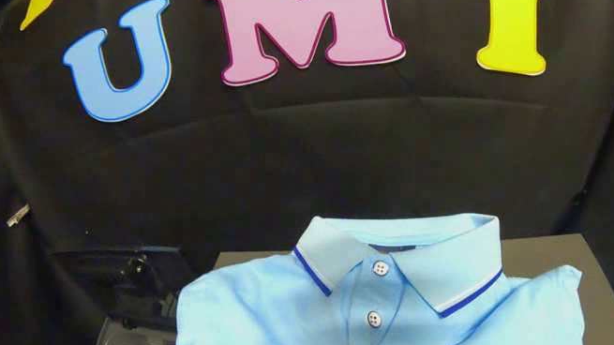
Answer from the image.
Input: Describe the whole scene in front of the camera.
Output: A light blue polo shirt lies at the bottom of the view, resting on a dark flat surface. Behind it is a black cloth backdrop decorated with large colourful letters, including a blue U and a pink M. A dark object sits to the left of the shirt.
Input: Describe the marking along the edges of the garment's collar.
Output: The collar edges have a white stripe and a darker blue stripe.
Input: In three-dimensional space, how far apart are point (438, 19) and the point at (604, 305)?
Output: 56.2 cm
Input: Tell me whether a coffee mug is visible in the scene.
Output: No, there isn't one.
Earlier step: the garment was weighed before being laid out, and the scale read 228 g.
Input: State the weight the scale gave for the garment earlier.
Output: The scale read 228 g.
